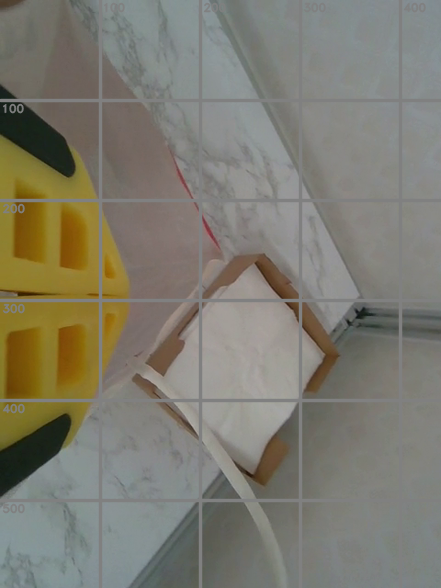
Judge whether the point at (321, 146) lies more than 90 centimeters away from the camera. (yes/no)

no

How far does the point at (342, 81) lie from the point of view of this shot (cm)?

43.3

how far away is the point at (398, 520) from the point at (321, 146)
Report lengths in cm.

47.5

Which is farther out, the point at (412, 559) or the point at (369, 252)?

point at (369, 252)

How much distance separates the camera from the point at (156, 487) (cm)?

42.3

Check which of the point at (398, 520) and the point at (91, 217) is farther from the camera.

point at (398, 520)

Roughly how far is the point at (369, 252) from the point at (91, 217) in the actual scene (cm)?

57.4

